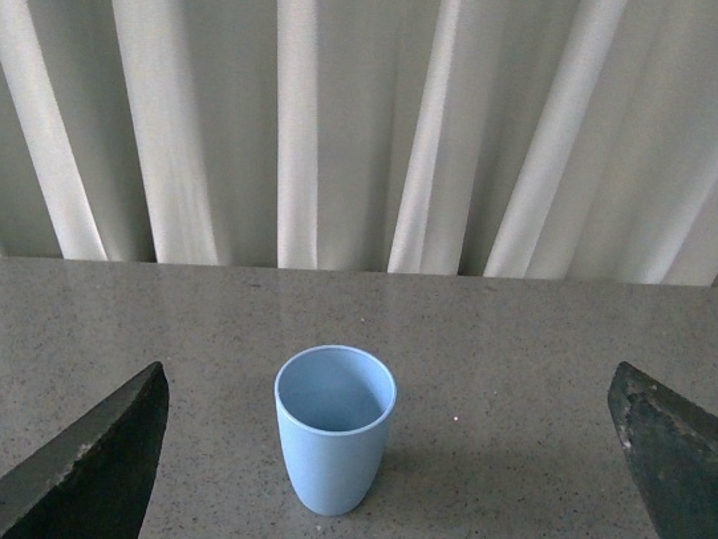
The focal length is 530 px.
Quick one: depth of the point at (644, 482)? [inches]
Close to 3.6 in.

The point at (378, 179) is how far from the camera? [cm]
Estimated at 60.9 cm.

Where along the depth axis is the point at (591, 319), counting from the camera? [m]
The point at (591, 319) sits about 0.594 m away.

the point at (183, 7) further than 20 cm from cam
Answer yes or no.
yes

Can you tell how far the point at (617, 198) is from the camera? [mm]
Looks like 620 mm.

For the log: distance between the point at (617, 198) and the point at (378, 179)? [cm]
My estimate is 27.5 cm.

